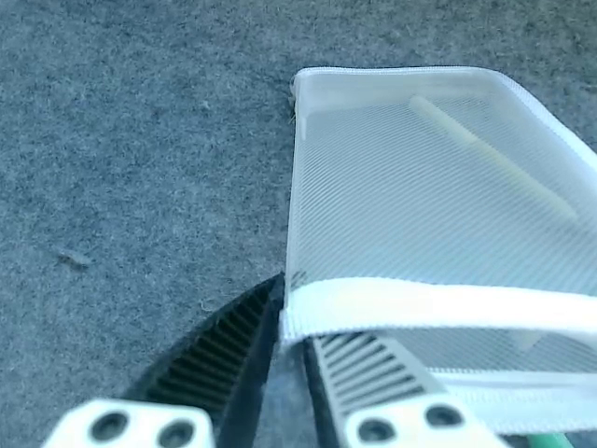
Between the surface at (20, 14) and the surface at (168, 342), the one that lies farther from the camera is the surface at (20, 14).
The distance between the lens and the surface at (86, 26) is 0.300 m.
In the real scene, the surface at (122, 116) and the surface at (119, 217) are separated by 0.070 m, point to point.
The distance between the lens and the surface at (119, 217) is 0.281 m.
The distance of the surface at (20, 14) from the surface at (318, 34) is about 0.222 m.
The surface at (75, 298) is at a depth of 0.277 m.
